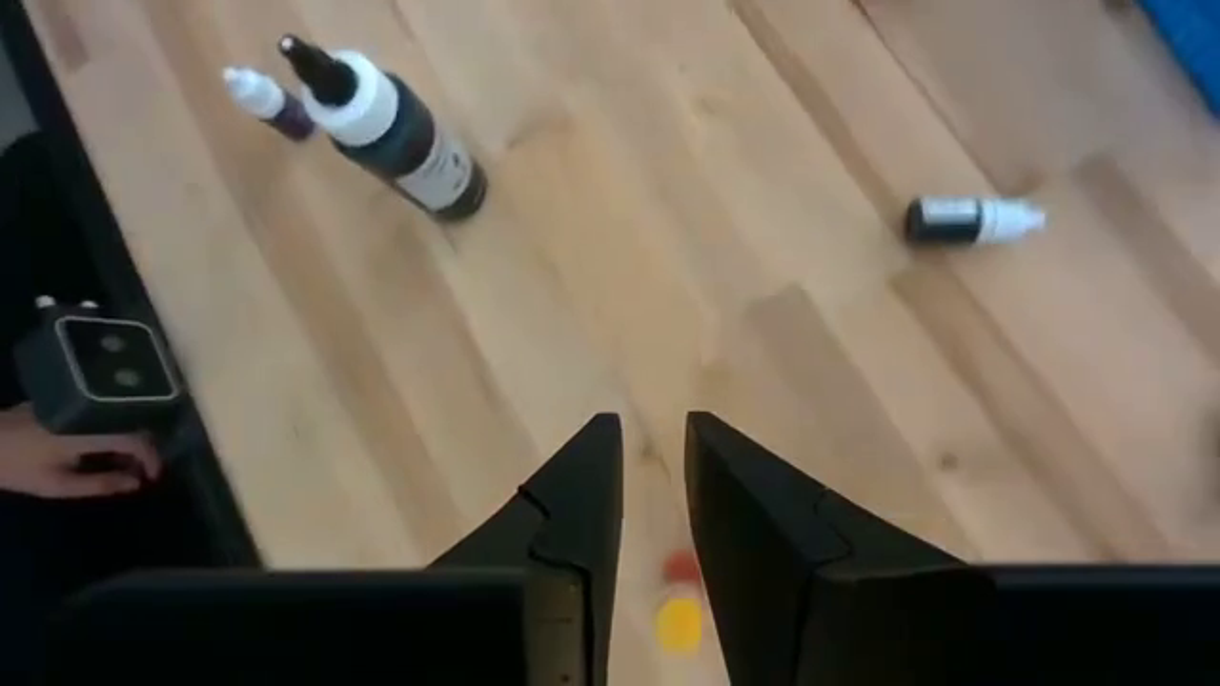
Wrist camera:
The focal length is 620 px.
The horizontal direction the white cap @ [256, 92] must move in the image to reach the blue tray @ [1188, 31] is right.
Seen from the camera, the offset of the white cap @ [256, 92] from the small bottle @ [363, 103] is 7.7 centimetres left, 3.4 centimetres up and 7.4 centimetres forward.
